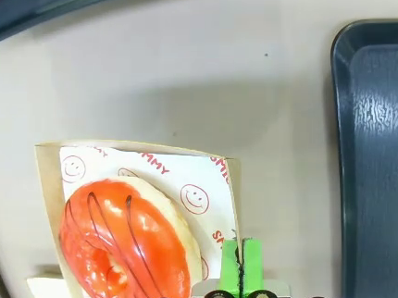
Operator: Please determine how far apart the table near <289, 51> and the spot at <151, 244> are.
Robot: 208 mm.
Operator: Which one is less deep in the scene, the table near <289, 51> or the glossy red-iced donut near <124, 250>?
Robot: The glossy red-iced donut.
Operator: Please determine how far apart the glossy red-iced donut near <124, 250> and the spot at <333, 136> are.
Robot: 211 mm.
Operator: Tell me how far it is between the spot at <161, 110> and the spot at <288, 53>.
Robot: 128 mm.
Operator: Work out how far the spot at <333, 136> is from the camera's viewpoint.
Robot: 282 mm.
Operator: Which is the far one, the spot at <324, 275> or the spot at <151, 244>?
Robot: The spot at <324, 275>.
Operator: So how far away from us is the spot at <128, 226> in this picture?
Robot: 148 mm.
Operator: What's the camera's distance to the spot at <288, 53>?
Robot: 276 mm.
